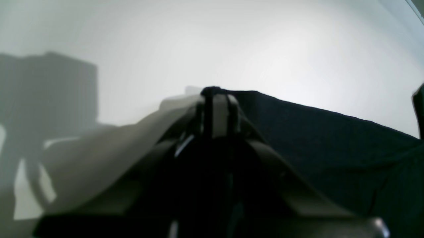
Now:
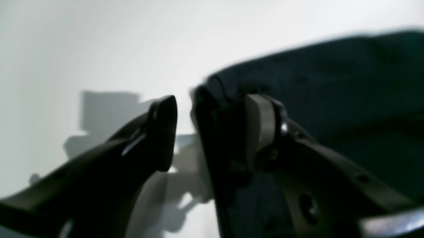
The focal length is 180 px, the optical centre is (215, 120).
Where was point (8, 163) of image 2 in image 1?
out of view
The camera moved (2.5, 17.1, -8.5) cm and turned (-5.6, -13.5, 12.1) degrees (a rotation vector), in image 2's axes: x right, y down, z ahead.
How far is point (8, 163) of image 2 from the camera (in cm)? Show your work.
Same point in image 1: out of view, so can't triangulate
Estimated depth ≈ 15.3 cm
